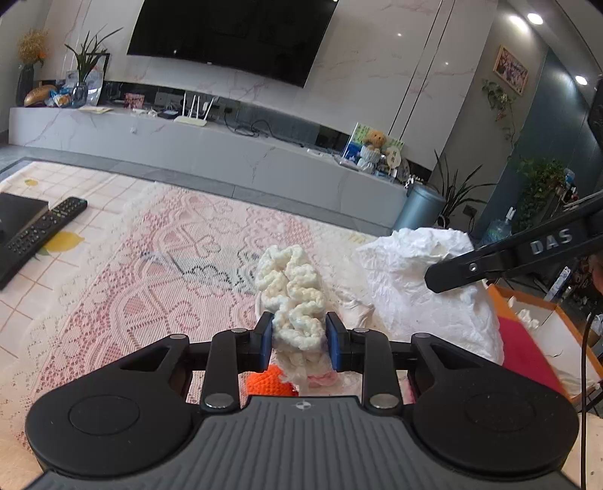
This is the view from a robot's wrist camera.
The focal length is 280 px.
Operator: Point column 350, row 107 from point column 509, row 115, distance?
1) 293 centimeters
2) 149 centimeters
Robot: 2)
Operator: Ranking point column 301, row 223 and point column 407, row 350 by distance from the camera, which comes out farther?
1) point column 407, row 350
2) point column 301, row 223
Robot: 2)
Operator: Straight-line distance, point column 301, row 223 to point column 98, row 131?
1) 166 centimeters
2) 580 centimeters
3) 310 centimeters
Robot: 1)
